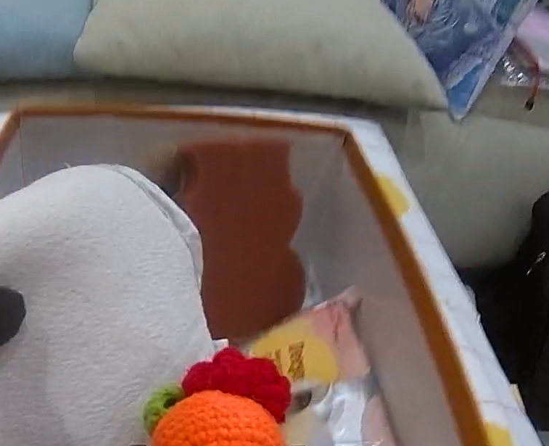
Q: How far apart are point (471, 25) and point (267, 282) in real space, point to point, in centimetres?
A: 60.9 cm
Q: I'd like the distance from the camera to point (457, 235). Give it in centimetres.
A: 82.1 cm
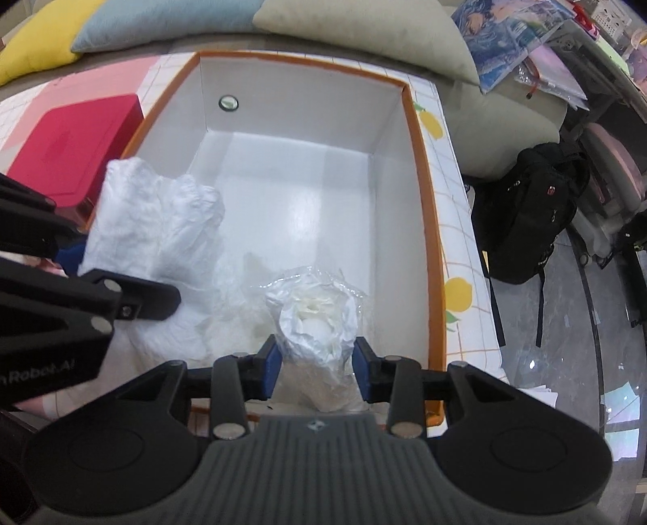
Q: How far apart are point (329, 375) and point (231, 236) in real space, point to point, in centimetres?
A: 19.3 cm
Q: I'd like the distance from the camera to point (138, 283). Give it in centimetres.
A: 10.7 cm
